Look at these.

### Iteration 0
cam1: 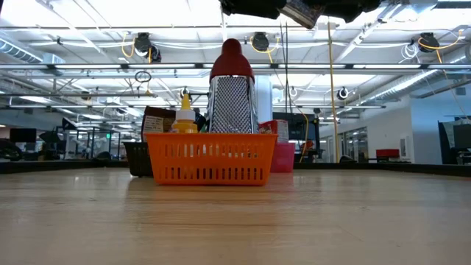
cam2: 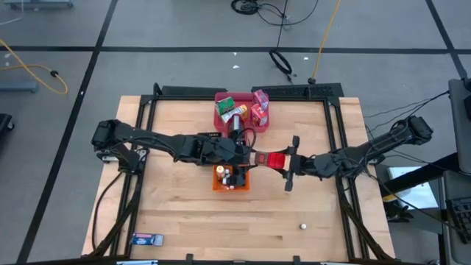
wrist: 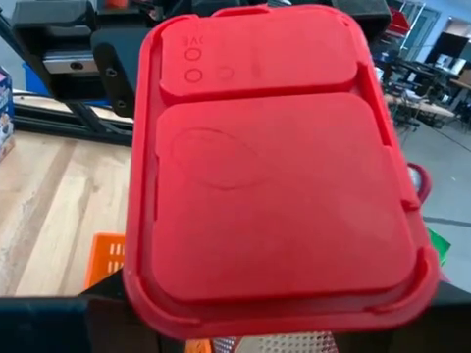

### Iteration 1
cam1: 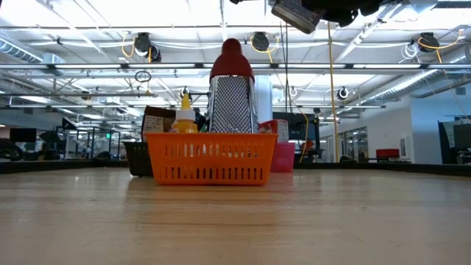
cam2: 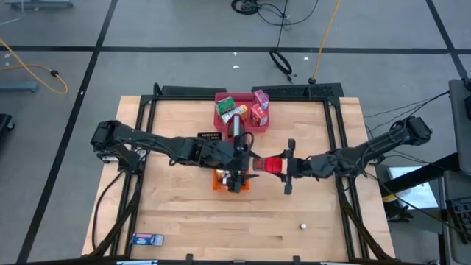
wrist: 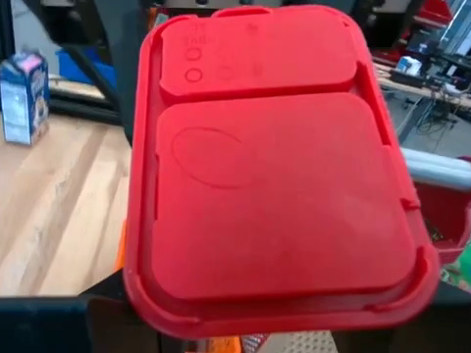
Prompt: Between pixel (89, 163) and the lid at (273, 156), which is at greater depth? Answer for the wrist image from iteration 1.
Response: Checking pixel (89, 163) against the lid at (273, 156), the farther from the camera turns out to be pixel (89, 163).

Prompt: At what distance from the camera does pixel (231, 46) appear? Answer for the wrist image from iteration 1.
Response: Pixel (231, 46) sits 6.8 cm from the camera.

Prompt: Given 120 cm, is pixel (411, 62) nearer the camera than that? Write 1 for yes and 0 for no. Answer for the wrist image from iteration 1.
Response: 0

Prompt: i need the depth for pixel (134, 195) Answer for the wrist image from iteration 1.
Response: Pixel (134, 195) appears at a camera distance of 5.6 cm.

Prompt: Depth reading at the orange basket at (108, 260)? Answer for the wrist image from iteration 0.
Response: From where the picture was taken, the orange basket at (108, 260) is about 35.9 cm away.

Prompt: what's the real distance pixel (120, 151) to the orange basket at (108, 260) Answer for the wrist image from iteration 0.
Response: Measured point to point, pixel (120, 151) and the orange basket at (108, 260) are 29.6 cm apart.

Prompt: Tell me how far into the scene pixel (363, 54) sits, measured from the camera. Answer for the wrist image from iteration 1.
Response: The camera sees pixel (363, 54) at a depth of 6.8 cm.

